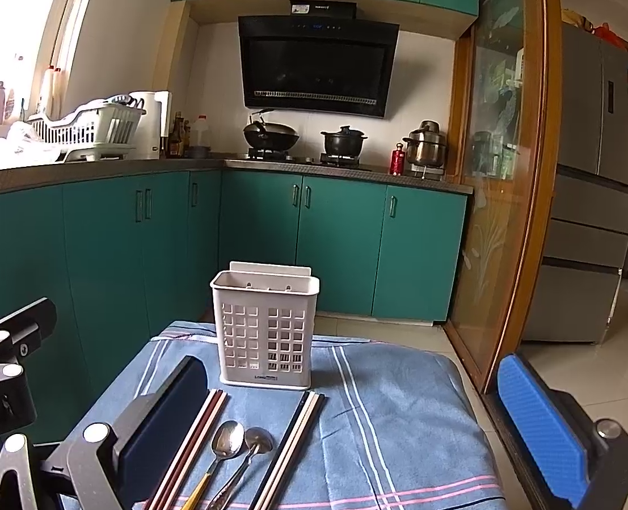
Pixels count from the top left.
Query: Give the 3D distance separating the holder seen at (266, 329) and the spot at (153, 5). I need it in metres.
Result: It's about 1.993m.
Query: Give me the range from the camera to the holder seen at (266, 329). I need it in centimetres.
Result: Depth: 46.7cm.
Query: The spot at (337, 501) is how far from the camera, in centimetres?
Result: I'd say 29.8cm.
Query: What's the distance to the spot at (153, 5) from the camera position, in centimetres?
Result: Depth: 144.4cm.
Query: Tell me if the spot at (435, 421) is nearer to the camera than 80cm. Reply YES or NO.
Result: YES
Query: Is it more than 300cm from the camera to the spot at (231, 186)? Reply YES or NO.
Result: NO
